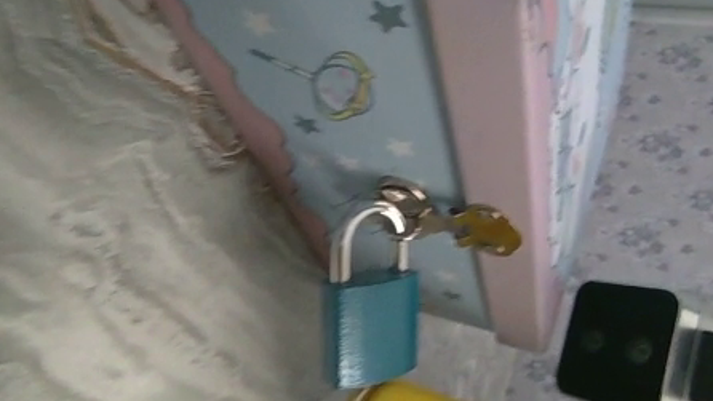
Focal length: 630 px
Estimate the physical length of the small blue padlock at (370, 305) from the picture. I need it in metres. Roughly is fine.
Roughly 0.04 meters at its longest.
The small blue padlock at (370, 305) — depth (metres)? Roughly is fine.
0.14 meters, roughly.
